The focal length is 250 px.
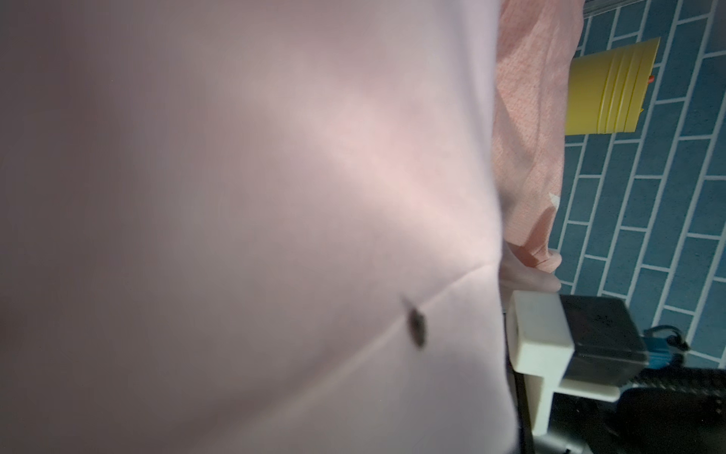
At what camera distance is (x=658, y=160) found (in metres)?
0.485

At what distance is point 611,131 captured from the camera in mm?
413

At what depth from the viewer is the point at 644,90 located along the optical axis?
351 millimetres

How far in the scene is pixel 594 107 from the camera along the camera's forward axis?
39.4 cm

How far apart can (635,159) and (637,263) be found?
0.638ft

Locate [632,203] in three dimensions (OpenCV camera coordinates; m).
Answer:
(0.551, -0.062, 0.506)

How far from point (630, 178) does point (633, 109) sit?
0.212 meters

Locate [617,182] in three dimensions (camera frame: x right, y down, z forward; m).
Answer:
(0.535, -0.104, 0.521)

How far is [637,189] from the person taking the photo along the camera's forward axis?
50.2 cm

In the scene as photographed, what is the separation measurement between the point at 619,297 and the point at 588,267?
0.070 meters

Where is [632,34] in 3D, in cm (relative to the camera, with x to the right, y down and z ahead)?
(54.4, -37.3, 50.2)

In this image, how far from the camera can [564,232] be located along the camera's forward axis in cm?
57.8

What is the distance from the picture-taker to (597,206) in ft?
1.777

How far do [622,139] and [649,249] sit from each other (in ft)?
0.701

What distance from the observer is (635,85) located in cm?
35.7

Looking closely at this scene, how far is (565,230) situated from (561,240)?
21mm

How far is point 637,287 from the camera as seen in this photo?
0.499 m

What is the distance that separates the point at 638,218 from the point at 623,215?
0.069ft
